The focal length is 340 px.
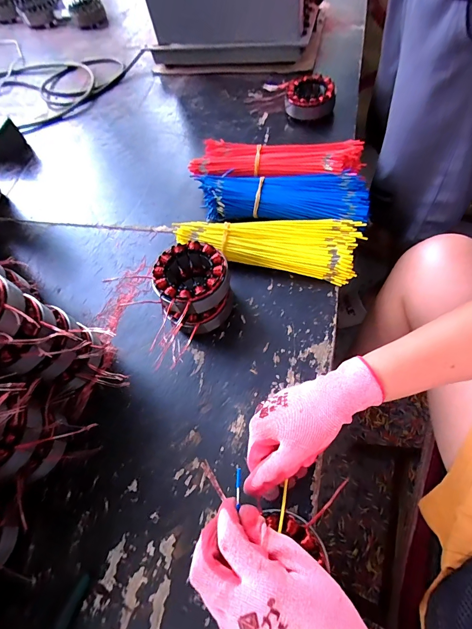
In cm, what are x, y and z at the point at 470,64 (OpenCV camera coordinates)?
(27.2, -28.4, 38.8)

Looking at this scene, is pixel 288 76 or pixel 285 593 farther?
pixel 288 76

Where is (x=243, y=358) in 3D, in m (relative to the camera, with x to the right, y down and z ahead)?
(0.012, 0.057, 0.410)

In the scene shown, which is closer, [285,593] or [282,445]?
[285,593]

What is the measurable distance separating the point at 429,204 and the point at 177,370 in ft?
1.536

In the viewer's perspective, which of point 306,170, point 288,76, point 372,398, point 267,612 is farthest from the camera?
point 288,76

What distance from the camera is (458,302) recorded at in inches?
16.41

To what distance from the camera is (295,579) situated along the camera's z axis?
0.212m

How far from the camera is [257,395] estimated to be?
0.381m

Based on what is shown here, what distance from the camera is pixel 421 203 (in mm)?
544

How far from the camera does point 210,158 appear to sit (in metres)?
0.549

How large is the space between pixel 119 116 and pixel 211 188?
375mm

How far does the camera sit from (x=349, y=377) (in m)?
0.273

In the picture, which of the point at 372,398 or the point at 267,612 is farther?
the point at 372,398

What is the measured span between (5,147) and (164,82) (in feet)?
1.125

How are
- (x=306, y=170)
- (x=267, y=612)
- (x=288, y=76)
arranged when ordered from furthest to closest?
(x=288, y=76), (x=306, y=170), (x=267, y=612)

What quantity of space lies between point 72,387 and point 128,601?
23.4 cm

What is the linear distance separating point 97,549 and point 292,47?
0.865 metres

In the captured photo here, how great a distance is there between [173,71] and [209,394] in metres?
0.732

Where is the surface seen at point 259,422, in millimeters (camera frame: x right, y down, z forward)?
(22, 100, 293)

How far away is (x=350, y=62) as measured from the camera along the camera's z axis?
688mm

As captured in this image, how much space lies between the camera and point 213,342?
42.9cm

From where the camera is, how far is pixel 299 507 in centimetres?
31.0
